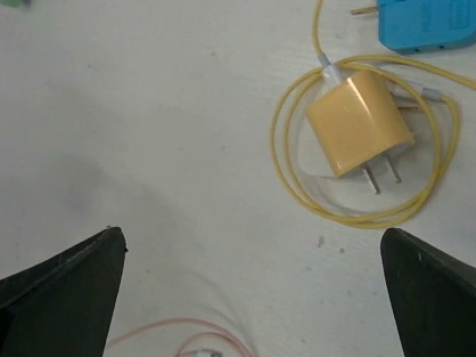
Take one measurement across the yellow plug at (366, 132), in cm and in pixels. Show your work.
Physical size ≈ 4.3 cm
Opposite edges: (324, 154), (401, 115)
Size in pixels = √((401 − 324)² + (154 − 115)²) = 86 px
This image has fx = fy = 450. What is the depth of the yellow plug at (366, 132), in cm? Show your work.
Distance from the camera = focal length × physical size ÷ size in pixels = 450 × 4.3 ÷ 86 = 22.5 cm
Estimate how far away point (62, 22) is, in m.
0.453
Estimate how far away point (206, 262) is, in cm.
34.4
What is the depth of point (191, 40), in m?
0.346
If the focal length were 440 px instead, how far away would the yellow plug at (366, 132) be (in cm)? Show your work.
Distance from the camera = focal length × physical size ÷ size in pixels = 440 × 4.3 ÷ 86 = 22.0 cm
